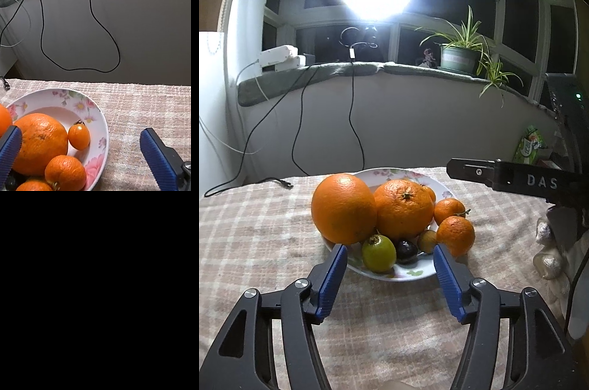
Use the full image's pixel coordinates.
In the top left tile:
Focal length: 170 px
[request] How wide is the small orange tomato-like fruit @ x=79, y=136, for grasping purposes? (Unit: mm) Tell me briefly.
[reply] Approximately 25mm.
